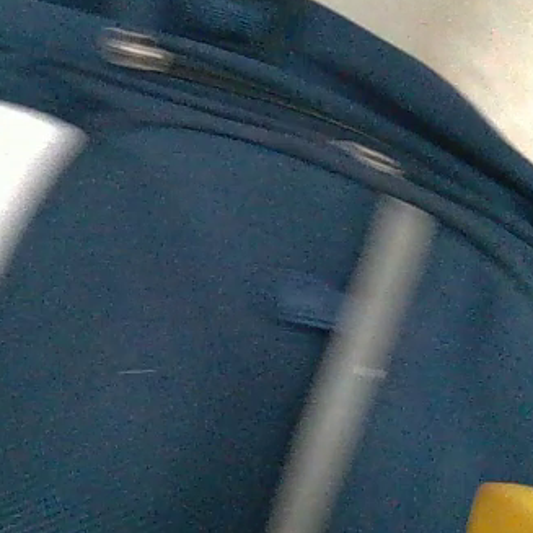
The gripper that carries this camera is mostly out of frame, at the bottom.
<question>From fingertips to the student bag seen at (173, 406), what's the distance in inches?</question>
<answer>3.0 inches.</answer>
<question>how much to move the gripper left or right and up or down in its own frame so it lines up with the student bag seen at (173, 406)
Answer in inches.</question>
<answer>Left 0.3 inches; down 1.3 inches.</answer>
